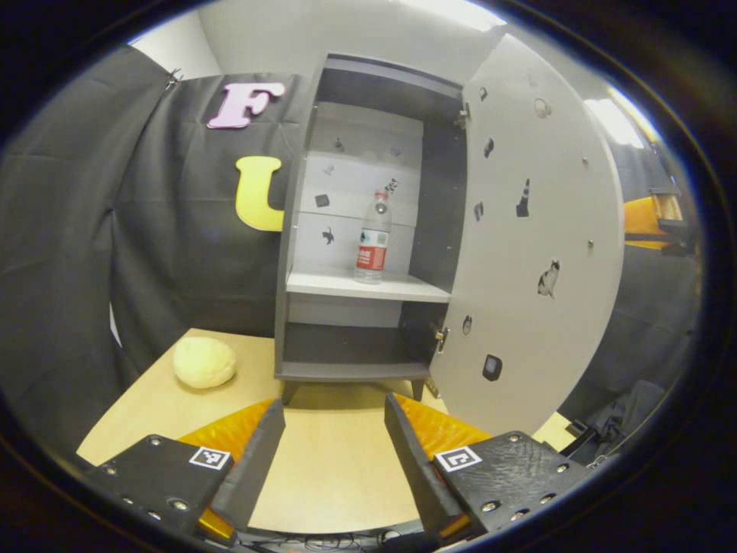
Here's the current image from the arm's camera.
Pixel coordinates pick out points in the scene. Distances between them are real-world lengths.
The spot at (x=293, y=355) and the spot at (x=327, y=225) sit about 43.4 cm from each other.
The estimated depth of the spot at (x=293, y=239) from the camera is 46.4 cm.
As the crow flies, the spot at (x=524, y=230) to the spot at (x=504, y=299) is 13.5 cm.
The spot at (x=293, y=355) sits 53.9 cm from the camera.
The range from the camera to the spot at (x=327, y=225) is 71.5 cm.
